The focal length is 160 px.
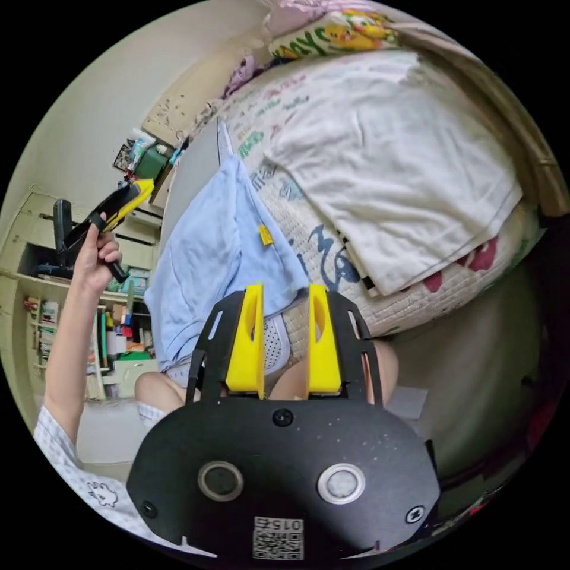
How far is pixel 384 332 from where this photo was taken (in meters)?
0.224

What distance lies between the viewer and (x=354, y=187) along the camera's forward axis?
19.8 cm

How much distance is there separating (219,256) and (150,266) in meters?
2.991

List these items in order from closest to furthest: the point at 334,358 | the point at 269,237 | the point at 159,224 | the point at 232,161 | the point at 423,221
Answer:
the point at 334,358 < the point at 423,221 < the point at 269,237 < the point at 232,161 < the point at 159,224

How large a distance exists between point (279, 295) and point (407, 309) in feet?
0.620

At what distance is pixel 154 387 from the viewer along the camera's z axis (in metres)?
0.420

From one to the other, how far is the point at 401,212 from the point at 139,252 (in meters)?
3.383

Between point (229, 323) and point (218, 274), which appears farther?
point (218, 274)

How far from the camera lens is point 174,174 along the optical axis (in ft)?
3.537

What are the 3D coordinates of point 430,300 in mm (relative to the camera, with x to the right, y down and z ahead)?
(196, 14, 172)

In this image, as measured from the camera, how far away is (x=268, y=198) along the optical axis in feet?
1.028

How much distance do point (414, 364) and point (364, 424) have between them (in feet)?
2.584

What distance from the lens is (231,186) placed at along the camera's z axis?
371 millimetres

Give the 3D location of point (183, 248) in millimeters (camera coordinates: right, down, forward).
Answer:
(-291, -118, 417)

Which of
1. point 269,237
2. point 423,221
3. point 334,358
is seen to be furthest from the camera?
point 269,237

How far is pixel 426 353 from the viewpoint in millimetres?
524

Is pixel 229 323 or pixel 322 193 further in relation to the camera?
pixel 322 193

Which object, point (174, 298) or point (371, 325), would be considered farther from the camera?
point (174, 298)

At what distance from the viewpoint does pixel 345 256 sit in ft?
0.690

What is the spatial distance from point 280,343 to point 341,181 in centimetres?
26.8

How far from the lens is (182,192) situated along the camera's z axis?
0.696 m

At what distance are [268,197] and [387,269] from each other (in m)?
0.270

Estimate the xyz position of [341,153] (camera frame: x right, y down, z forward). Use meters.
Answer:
(0.094, -0.222, 0.208)
